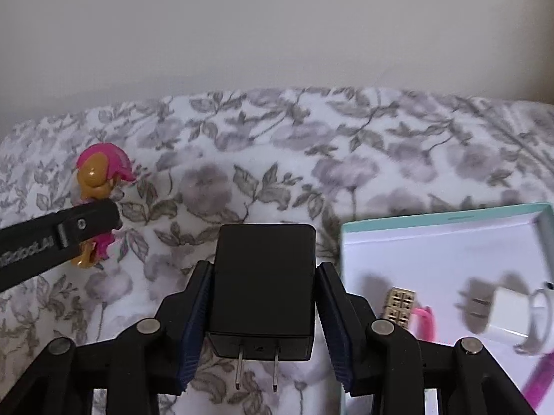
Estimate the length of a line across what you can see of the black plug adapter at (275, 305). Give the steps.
Real size ~ 3.5 cm
Endpoints: (211, 304), (314, 307)
Apparent size = sqrt((314 - 211)**2 + (307 - 304)**2) = 103 px
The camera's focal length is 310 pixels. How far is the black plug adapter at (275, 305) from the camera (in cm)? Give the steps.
Distance = focal length * real size / apparent size = 310 * 3.5 / 103 = 10.5 cm
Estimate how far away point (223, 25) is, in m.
0.383
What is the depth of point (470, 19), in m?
0.286
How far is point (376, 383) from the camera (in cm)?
6.2
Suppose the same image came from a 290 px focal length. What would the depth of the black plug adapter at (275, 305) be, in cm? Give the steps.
Distance = focal length * real size / apparent size = 290 * 3.5 / 103 = 9.9 cm
